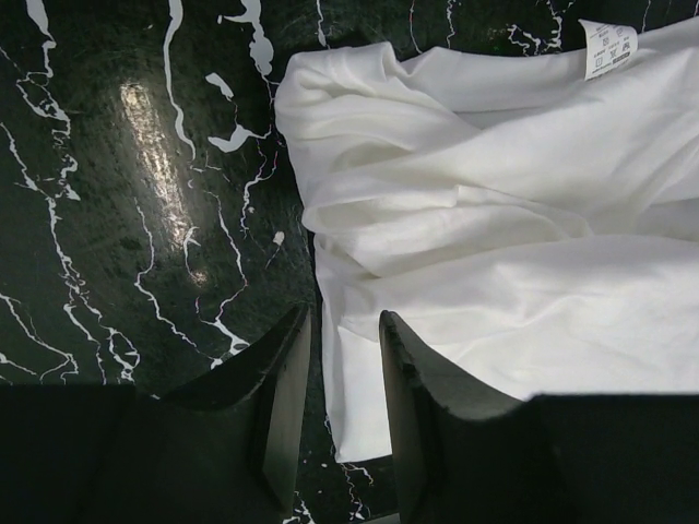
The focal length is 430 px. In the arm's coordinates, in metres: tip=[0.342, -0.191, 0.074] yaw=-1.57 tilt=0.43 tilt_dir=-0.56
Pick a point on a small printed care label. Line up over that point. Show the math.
Small printed care label: at (613, 44)
Where the gripper would land: (320, 256)
Gap right in the image ≈ 0.118 m
Gap up in the image ≈ 0.086 m
Image right, in the arm's axes = (cos(yaw), sin(yaw)) = (cos(-1.57), sin(-1.57)) = (0.001, -1.000)
Image up, in the arm's axes = (-sin(yaw), cos(yaw)) = (1.000, 0.001)
Move = gap right × image right + gap up × image up = 0.118 × (0.001, -1.000) + 0.086 × (1.000, 0.001) = (0.086, -0.118) m
Target = tip + move = (0.342, -0.191) + (0.086, -0.118) = (0.428, -0.309) m
Distance to move = √(0.086² + (-0.118)²) = 0.146 m
Lined up to begin with (within 0.02 m)? 0.146 ≥ 0.02, so no
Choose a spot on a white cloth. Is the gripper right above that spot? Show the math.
White cloth: at (506, 202)
Where the gripper would land: (320, 256)
Gap right in the image ≈ 0.082 m
Gap up in the image ≈ 0.023 m
Image right, in the arm's axes = (cos(yaw), sin(yaw)) = (cos(-1.57), sin(-1.57)) = (0.001, -1.000)
Image up, in the arm's axes = (-sin(yaw), cos(yaw)) = (1.000, 0.001)
Move = gap right × image right + gap up × image up = 0.082 × (0.001, -1.000) + 0.023 × (1.000, 0.001) = (0.023, -0.082) m
Target = tip + move = (0.342, -0.191) + (0.023, -0.082) = (0.365, -0.273) m
Distance to move = √(0.023² + (-0.082)²) = 0.085 m
Lined up (within 0.02 m)? 0.085 ≥ 0.02, so no
